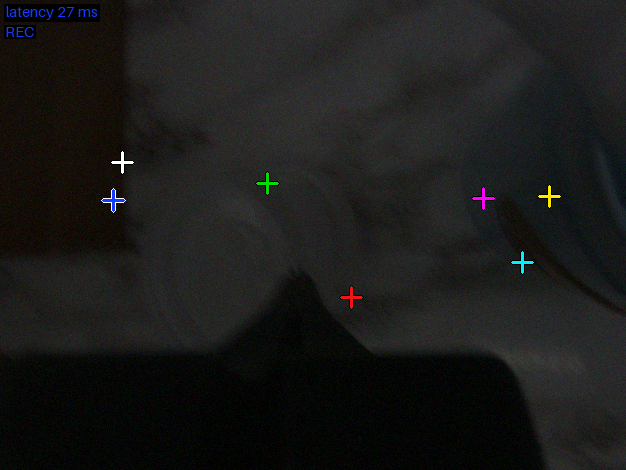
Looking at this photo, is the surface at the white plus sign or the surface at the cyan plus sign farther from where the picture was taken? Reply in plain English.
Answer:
Of the pair the surface at the white plus sign and the surface at the cyan plus sign, the one farther out is the surface at the white plus sign.
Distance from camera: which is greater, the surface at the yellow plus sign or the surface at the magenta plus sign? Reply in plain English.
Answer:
When the surface at the yellow plus sign and the surface at the magenta plus sign are compared by camera distance, the farther is the surface at the magenta plus sign.
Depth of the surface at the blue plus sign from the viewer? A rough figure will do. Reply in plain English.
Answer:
By my estimate, the surface at the blue plus sign is 26 cm from the camera.
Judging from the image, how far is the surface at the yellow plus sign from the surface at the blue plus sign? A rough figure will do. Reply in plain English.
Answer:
Measured in 3D, the distance from the surface at the yellow plus sign to the surface at the blue plus sign is 26 cm.
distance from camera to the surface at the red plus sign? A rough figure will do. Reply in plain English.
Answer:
The range from the camera to the surface at the red plus sign is 24 cm.
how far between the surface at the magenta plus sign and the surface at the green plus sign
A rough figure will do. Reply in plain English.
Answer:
The real-world distance between the surface at the magenta plus sign and the surface at the green plus sign is approximately 12 cm.
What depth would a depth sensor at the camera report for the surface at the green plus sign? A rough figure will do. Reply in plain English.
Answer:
The camera's distance to the surface at the green plus sign comes out to 22 cm.
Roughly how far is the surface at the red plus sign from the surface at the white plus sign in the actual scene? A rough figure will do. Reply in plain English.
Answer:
Going straight from the surface at the red plus sign to the surface at the white plus sign covers 19 cm.
